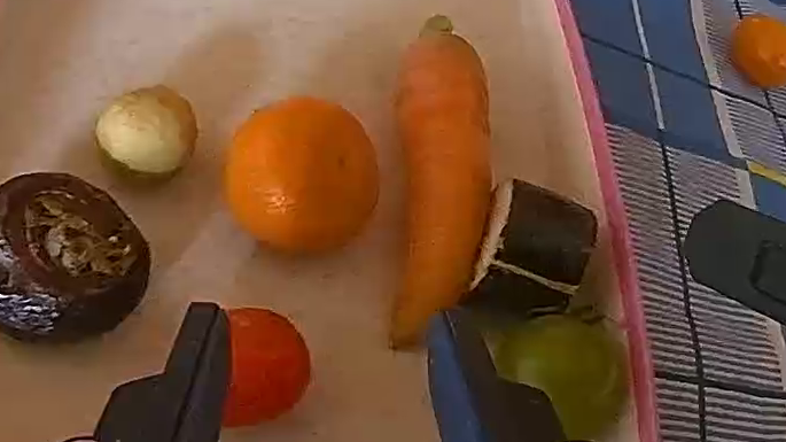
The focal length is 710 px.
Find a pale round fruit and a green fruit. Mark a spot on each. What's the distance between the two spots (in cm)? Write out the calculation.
Pale round fruit: at (146, 131), depth ≈ 17.4 cm
Green fruit: at (568, 366), depth ≈ 15.1 cm
Gap in the image plane ≈ 11.5 cm
Depth gap = 17.4 − 15.1 = 2.3 cm
Total distance = √(gap in the image plane² + depth gap²) = √(11.5² + 2.3²) = 11.7 cm
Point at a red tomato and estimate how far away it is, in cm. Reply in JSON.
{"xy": [266, 366], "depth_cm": 14.4}
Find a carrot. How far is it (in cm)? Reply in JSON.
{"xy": [444, 154], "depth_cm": 18.9}
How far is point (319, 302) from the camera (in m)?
0.178
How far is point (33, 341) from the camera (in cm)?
14.4
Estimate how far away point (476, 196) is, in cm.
18.2
